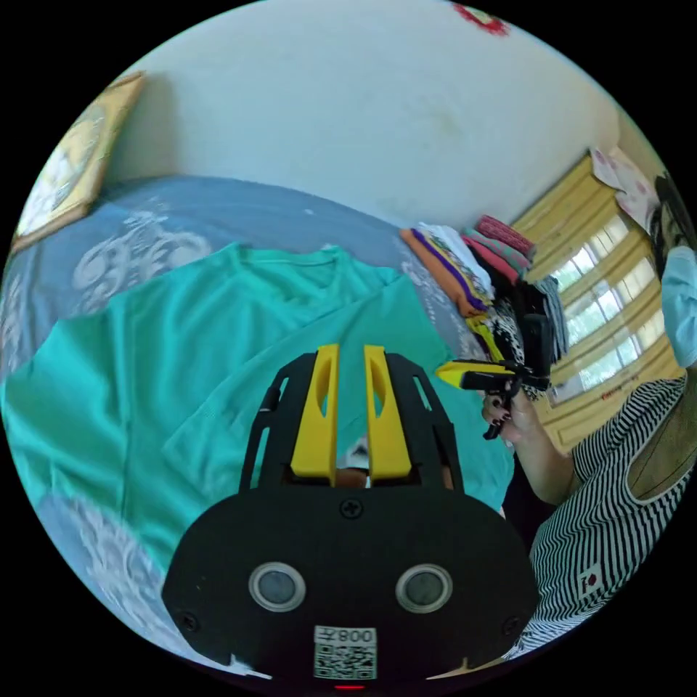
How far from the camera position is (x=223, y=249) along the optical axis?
31.7 cm

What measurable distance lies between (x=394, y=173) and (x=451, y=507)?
41.02 inches

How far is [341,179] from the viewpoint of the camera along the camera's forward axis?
62.4cm

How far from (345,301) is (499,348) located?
68.7 cm

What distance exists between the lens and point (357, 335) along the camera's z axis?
1.353 feet

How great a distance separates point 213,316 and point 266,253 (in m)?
0.187

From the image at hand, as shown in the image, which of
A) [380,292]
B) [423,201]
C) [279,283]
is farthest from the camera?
[423,201]

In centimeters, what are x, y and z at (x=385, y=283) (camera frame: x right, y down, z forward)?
(9.7, -20.5, 55.8)

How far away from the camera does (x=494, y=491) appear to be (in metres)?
0.404

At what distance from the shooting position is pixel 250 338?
295mm

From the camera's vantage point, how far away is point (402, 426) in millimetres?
76

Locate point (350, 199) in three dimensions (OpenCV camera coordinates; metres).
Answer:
(-0.006, -0.662, 0.720)

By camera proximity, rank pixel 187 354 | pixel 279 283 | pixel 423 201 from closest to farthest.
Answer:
pixel 187 354 → pixel 279 283 → pixel 423 201

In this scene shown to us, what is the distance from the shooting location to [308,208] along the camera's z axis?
1.868 ft

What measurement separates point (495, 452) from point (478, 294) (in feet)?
1.935

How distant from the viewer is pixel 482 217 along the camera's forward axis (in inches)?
40.07

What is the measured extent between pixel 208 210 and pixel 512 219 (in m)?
2.124

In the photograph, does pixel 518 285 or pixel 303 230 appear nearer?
pixel 303 230

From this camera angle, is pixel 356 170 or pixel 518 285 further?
pixel 518 285

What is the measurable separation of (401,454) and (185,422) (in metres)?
0.270

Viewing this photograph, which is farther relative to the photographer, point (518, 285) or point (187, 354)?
point (518, 285)

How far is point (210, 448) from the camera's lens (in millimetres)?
207

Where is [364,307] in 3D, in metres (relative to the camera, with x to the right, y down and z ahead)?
(0.030, -0.111, 0.463)
